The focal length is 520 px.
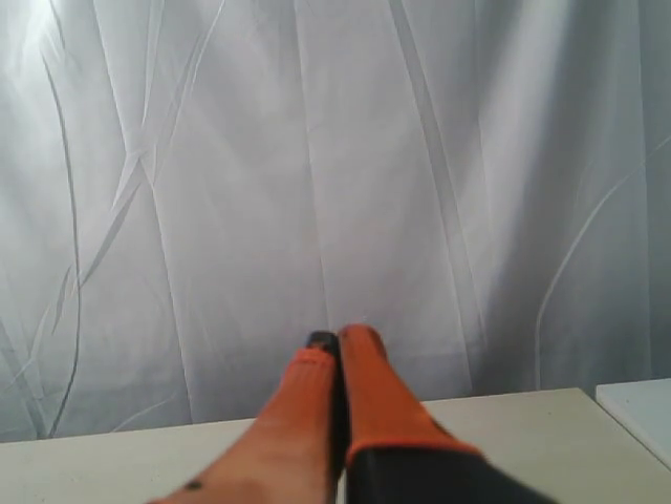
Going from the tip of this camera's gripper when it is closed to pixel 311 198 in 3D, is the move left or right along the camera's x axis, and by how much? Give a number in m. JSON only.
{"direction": "left", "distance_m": 0.036}

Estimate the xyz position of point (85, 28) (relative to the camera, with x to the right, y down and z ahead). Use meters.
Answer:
(-0.355, -0.287, 0.745)

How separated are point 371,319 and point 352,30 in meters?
0.442

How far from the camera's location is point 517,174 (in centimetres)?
79.0

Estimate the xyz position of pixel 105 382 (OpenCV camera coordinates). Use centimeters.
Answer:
(-37.6, 25.1, 85.8)

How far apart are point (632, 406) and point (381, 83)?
55.0 cm

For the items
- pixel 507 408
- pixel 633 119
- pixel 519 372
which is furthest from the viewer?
pixel 519 372

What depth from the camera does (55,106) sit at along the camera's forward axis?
2.518 feet

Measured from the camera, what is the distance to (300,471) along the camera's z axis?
6.6 cm

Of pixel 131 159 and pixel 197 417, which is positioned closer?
pixel 131 159

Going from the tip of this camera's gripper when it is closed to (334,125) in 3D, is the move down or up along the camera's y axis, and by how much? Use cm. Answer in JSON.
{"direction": "up", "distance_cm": 19.0}

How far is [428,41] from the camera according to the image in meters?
0.750

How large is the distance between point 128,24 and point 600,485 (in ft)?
2.717

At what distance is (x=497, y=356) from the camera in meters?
0.847

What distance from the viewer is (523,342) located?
2.767ft

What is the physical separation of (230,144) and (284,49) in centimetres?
15.9

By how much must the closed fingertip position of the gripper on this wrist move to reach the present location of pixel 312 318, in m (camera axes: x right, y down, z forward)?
(-0.036, 0.109, 0.715)

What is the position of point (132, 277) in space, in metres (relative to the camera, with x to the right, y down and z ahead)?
(-0.318, 0.075, 0.820)

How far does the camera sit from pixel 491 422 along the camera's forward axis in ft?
2.245

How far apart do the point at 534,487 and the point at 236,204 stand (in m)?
0.538

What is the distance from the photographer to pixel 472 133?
778mm

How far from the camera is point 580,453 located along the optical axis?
2.001 feet

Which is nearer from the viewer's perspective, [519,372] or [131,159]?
[131,159]

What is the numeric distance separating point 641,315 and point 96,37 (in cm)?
93.0

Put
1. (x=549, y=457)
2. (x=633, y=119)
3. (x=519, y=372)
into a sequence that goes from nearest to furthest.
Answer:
1. (x=549, y=457)
2. (x=633, y=119)
3. (x=519, y=372)

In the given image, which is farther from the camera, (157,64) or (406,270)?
(406,270)

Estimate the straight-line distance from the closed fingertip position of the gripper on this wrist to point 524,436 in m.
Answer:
0.622
